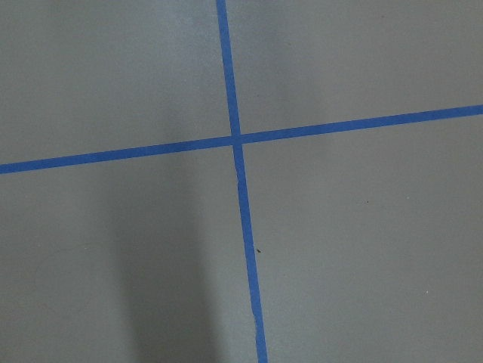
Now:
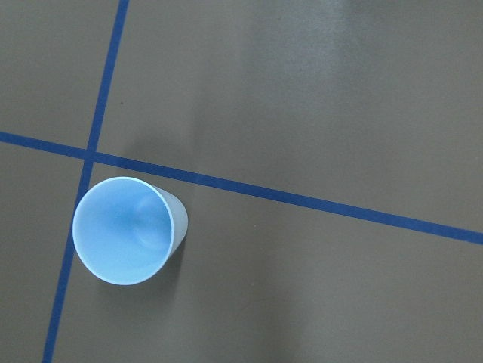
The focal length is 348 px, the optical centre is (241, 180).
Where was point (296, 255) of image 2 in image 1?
[63, 205]
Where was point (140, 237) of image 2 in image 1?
out of view
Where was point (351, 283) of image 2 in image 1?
[115, 213]
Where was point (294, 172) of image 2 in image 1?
[38, 136]
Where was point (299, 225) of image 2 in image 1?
[56, 180]
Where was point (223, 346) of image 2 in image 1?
[28, 306]
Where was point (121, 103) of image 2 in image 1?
out of view
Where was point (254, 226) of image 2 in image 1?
[19, 194]
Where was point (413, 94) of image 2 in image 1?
[114, 40]
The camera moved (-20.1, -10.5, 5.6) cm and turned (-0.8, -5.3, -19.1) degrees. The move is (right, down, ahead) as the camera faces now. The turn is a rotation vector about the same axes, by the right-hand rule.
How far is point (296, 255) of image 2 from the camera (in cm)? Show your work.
Same point in image 1: (63, 205)
Lens distortion: small
Corrected for the turn = (63, 205) rotated by (0.8, 5.3, 19.1) degrees = (104, 147)
Disparity in x = 104 - 296 = -192 px
Pixels from centre = 104 - 241 = -137 px
Depth = (focal length * move right - pixels from centre * move ahead) / disparity = (348 * (-20.1) - (-137) * 5.6) / (-192) = (-6994.8 - (-767.2)) / (-192) = -6227.6 / (-192) = 32.4 cm
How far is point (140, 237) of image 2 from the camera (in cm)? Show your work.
Same point in image 1: out of view, so can't triangulate
Estimated depth: about 33.0 cm
